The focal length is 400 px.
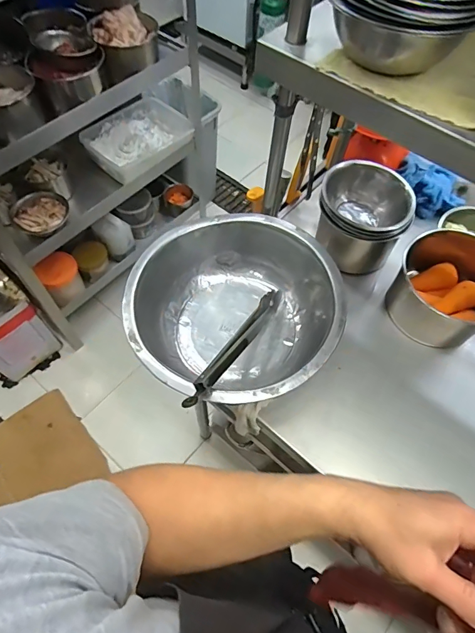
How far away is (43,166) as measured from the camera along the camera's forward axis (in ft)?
4.32

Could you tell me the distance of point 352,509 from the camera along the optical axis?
30.3 centimetres

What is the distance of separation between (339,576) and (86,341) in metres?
1.42

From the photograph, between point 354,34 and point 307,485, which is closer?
point 307,485

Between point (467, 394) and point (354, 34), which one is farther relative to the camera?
point (467, 394)

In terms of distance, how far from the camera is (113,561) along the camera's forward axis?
241 millimetres

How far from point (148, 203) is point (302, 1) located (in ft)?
3.88

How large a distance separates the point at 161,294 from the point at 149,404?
3.370ft

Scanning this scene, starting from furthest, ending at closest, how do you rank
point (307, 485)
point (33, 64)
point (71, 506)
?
point (33, 64), point (307, 485), point (71, 506)

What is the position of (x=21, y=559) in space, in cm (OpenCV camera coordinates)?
(-10.2, 11.5, 18.8)

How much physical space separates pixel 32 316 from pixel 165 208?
73.6 cm

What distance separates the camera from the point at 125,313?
629 mm

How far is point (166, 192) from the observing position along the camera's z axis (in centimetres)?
172.5

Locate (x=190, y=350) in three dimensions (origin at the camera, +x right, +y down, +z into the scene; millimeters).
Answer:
(-87, 63, 735)

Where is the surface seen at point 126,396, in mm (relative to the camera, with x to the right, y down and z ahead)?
(-448, 323, 1609)

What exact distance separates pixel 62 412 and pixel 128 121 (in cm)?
112.7

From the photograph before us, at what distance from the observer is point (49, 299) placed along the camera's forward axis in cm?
139.9

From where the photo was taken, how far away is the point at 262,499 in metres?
0.33

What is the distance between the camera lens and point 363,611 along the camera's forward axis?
3.955ft

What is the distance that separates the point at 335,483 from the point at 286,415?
14.67 inches

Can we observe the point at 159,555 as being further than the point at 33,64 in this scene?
No

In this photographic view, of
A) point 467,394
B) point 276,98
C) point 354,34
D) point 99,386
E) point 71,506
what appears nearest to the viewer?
point 71,506

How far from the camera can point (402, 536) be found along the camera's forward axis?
28.1 centimetres
